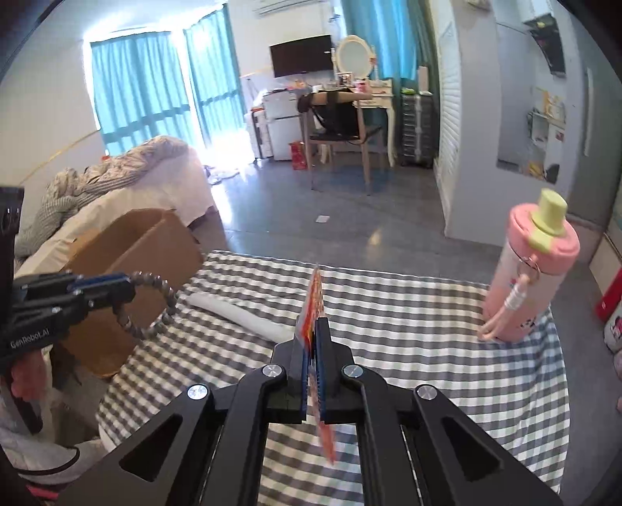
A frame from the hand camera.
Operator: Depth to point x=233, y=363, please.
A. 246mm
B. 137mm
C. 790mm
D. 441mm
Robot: A. 246mm
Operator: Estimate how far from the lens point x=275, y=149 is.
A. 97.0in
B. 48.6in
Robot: A. 97.0in
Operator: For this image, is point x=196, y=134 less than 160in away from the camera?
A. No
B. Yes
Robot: B. Yes
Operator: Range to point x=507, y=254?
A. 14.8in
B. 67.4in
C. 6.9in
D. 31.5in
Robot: C. 6.9in
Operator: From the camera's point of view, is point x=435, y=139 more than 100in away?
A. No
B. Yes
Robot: A. No
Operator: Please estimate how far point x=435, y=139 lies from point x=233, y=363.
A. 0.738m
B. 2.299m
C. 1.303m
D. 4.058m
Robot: B. 2.299m
